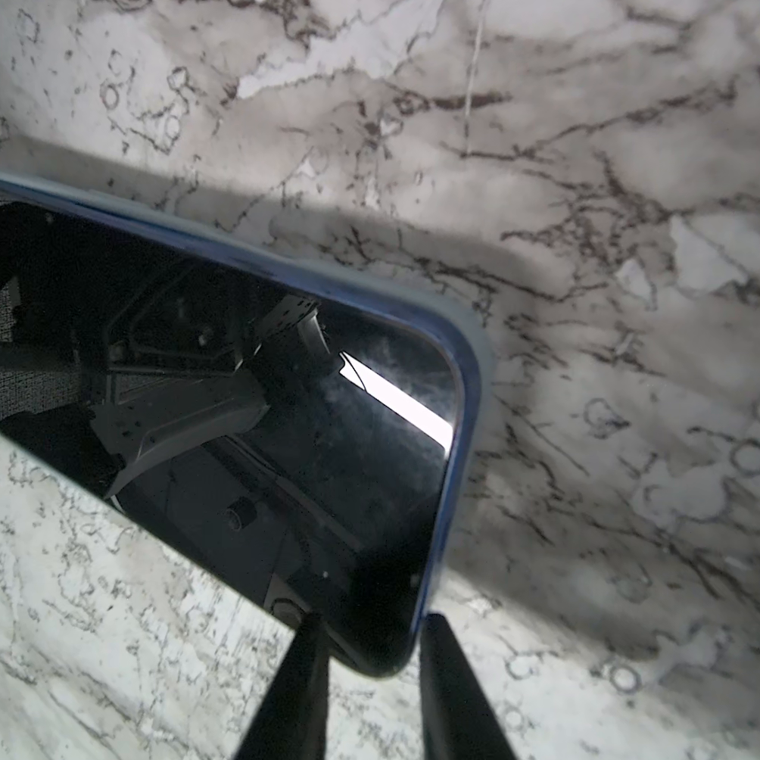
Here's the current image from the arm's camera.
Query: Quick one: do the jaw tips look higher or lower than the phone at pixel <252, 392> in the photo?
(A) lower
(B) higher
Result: A
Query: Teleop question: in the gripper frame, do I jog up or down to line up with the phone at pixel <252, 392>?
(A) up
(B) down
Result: A
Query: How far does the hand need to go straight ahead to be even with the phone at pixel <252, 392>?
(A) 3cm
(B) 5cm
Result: A
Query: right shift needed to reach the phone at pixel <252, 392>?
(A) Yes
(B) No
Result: B
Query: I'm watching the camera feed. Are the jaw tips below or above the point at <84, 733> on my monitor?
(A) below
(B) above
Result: B
